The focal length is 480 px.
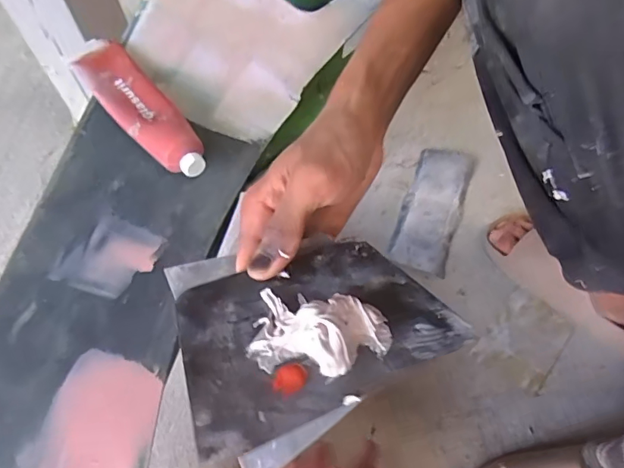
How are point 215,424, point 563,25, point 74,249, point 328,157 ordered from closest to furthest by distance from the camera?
point 215,424
point 328,157
point 563,25
point 74,249

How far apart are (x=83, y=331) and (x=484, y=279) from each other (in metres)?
0.511

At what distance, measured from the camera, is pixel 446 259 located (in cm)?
68.3

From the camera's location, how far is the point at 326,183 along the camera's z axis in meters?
0.253

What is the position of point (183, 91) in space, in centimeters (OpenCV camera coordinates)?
(-11.6, -12.9, 47.1)

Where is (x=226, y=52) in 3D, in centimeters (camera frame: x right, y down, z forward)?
(-8.1, -17.6, 50.1)

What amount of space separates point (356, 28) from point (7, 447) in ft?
1.593

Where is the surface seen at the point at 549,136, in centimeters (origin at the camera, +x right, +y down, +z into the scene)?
(19.4, -7.8, 37.7)

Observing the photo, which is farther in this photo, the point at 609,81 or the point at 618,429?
the point at 618,429

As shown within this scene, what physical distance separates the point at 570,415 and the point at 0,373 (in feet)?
1.893

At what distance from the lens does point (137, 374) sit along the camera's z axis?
1.147 ft

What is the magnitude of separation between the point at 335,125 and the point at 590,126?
0.660 feet

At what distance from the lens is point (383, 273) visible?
267mm

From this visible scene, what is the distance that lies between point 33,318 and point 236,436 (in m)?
0.245

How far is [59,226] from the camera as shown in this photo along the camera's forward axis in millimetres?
399

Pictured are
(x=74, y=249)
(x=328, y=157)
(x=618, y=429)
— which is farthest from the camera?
(x=618, y=429)

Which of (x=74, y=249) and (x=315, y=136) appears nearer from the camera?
(x=315, y=136)

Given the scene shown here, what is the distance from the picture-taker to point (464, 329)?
0.771 feet

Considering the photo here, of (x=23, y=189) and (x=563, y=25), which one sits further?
(x=23, y=189)

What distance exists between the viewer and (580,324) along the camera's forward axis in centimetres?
60.3

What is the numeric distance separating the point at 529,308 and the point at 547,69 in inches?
15.31

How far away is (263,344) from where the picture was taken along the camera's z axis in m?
0.223

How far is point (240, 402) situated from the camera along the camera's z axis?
0.663ft
